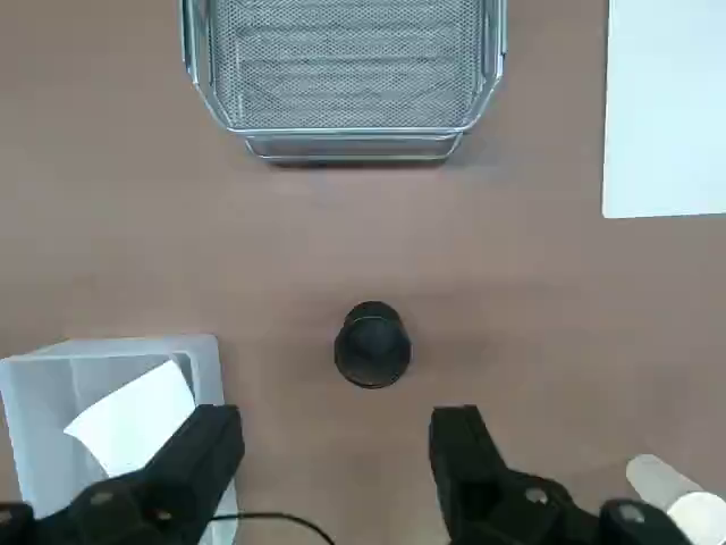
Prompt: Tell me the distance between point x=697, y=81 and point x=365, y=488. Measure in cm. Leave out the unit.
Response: 70.2

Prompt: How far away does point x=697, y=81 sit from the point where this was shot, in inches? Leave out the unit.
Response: 21.5

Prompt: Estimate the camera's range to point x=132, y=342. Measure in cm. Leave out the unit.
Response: 58.6

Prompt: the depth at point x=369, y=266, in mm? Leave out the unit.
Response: 591

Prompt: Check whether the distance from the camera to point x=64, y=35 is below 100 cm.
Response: Yes

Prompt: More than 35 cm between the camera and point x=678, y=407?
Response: Yes

